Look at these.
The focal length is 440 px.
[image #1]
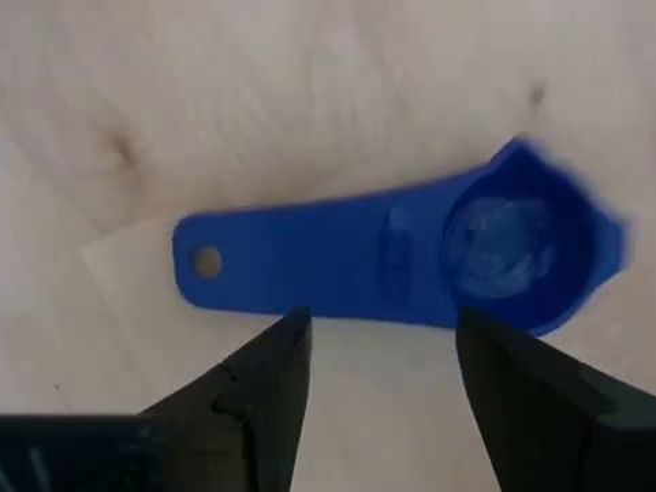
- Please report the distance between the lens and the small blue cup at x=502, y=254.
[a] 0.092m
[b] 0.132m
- b
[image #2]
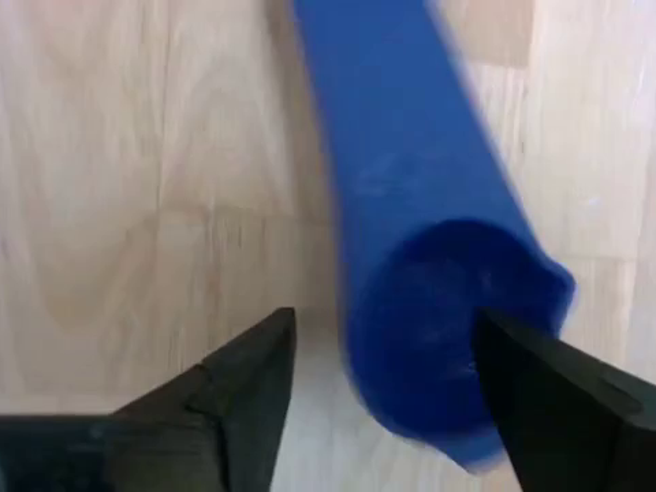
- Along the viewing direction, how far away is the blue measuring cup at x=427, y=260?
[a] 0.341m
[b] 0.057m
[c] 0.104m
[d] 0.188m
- c
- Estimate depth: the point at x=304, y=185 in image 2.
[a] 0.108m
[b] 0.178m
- a
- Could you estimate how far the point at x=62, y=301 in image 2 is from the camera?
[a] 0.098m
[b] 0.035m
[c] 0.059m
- a
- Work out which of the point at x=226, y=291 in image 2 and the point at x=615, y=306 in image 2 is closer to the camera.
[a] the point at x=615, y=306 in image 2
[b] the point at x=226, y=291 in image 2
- b
